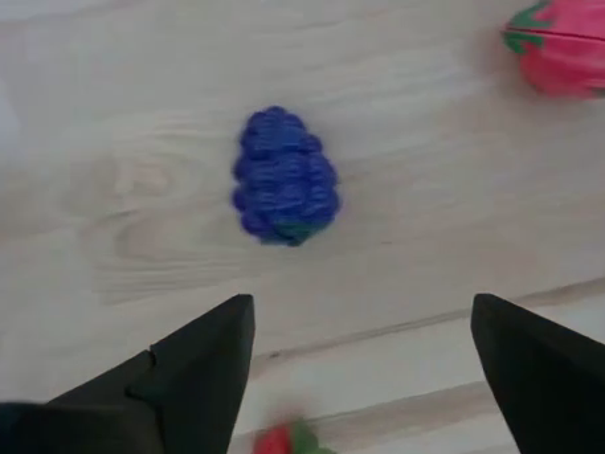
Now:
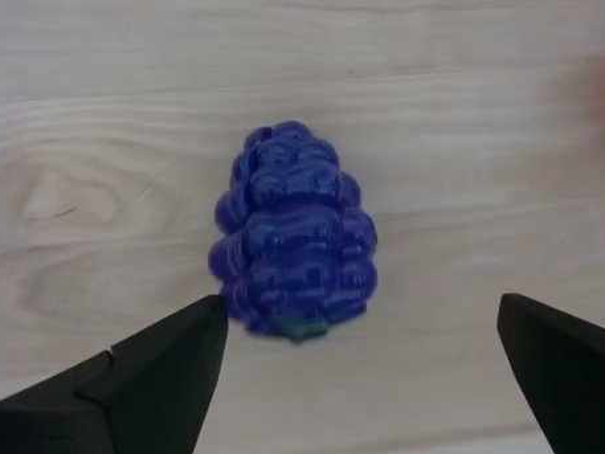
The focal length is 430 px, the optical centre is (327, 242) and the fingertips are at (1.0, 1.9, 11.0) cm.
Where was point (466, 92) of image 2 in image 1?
[392, 69]
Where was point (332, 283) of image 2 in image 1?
[307, 199]
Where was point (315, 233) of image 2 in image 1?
[292, 169]
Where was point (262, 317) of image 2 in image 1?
[265, 223]
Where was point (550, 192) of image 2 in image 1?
[464, 129]
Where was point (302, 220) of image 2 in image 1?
[283, 162]
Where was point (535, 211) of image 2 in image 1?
[456, 144]
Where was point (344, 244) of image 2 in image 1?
[311, 173]
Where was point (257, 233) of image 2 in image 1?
[257, 174]
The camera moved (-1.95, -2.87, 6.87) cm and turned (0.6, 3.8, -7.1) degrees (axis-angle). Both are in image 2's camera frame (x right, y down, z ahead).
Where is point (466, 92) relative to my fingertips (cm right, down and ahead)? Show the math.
Same point in image 1: (392, 69)
Lens distortion: small
Without the rotation = (392, 69) rotated by (-0.6, -3.8, 7.1) degrees = (383, 83)
Parallax in x = 383 - 466 = -83 px
Pixels from centre = 383 - 327 = 56 px
Depth = (focal length * move right - pixels from centre * move ahead) / parallax = (430 * (-1.95) - 56 * 6.87) / (-83) = (-838.5 - 384.72) / (-83) = -1223.22 / (-83) = 14.7 cm
Right of the camera = (x - centre x) * depth / focal length = (466 - 327) * 14.7 / 430 = 4.8 cm
Down from the camera = (y - centre y) * depth / focal length = (92 - 242) * 14.7 / 430 = -5.1 cm
Offset = (right, down, depth) - fingertips = (4.8, -5.1, 14.7) - (1.0, 1.9, 11.0) = (3.8, -7.0, 3.7) cm
Between the fingers? no
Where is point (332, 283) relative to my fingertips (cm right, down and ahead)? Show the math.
Same point in image 1: (307, 199)
Lens distortion: small
Without the rotation = (307, 199) rotated by (-0.6, -3.8, 7.1) degrees = (284, 199)
Parallax in y = 199 - 283 = -84 px
Pixels from centre = 199 - 242 = -43 px
Depth = (focal length * move down - pixels from centre * move ahead) / parallax = (430 * (-2.87) - (-43) * 6.87) / (-84) = (-1234.1 - (-295.41)) / (-84) = -938.69 / (-84) = 11.2 cm
Right of the camera = (x - centre x) * depth / focal length = (332 - 327) * 11.2 / 430 = 0.1 cm
Down from the camera = (y - centre y) * depth / focal length = (283 - 242) * 11.2 / 430 = 1.1 cm
Offset = (right, down, depth) - fingertips = (0.1, 1.1, 11.2) - (1.0, 1.9, 11.0) = (-0.9, -0.8, 0.2) cm
Between the fingers? yes
